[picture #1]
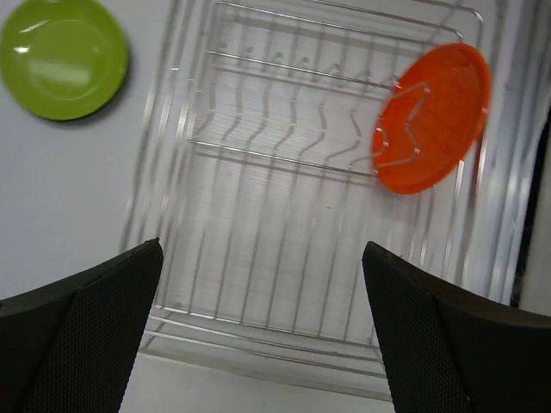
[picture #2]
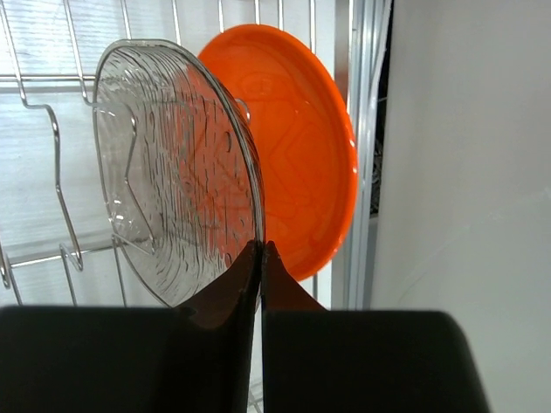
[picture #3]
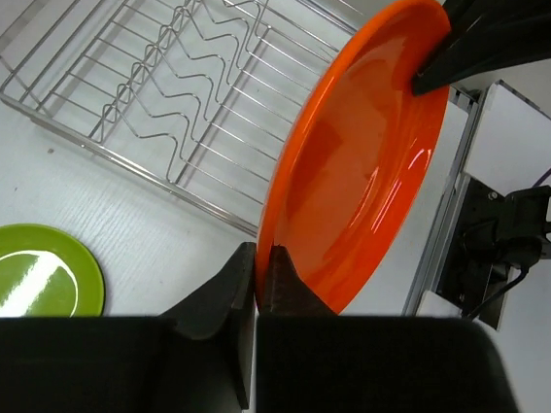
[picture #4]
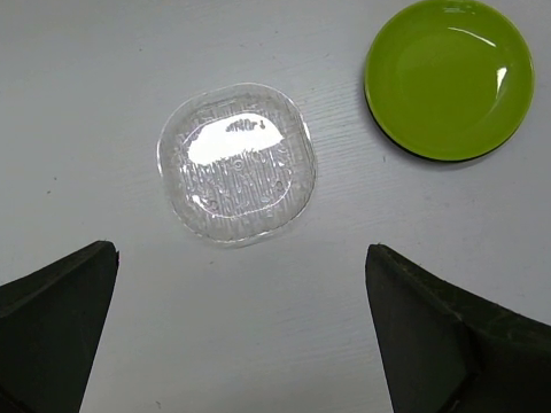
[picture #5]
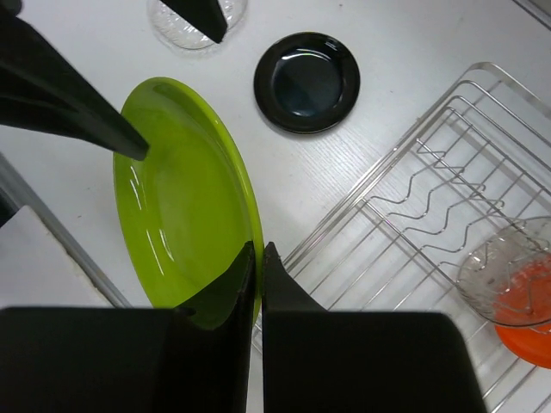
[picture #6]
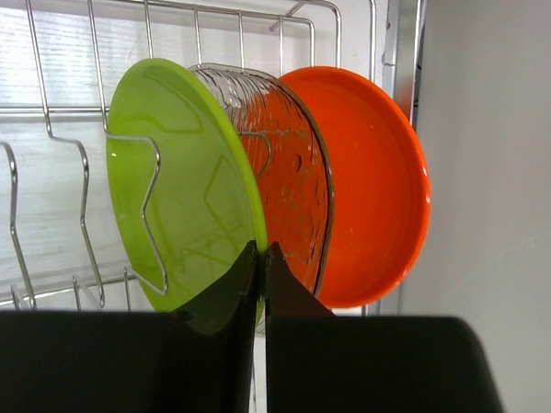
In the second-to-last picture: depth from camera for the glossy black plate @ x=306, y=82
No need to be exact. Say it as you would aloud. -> forty-eight centimetres
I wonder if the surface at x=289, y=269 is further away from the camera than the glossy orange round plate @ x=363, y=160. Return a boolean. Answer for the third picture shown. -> false
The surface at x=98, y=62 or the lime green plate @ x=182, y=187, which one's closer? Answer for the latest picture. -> the lime green plate @ x=182, y=187
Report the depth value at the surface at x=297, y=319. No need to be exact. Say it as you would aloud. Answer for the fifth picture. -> three centimetres
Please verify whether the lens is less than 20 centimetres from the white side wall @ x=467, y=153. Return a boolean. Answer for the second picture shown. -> false
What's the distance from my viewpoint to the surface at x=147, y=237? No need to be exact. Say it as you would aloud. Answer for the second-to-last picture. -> twenty-four centimetres
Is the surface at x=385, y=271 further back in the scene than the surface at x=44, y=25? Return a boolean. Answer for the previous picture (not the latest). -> false
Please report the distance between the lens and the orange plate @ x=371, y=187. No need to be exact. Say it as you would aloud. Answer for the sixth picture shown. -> twenty centimetres
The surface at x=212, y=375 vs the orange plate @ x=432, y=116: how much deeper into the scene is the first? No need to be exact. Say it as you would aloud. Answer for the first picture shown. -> eight centimetres
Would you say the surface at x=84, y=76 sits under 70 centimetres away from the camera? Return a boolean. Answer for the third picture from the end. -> true
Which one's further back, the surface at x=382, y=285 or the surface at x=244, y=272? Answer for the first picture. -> the surface at x=244, y=272
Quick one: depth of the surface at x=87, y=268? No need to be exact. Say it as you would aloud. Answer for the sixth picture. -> twenty-five centimetres
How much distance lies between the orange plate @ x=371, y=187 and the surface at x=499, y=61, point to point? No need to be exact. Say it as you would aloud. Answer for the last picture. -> twenty-four centimetres
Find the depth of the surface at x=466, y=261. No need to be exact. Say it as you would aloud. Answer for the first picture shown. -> forty-one centimetres
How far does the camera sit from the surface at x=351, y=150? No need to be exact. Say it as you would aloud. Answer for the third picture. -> nineteen centimetres
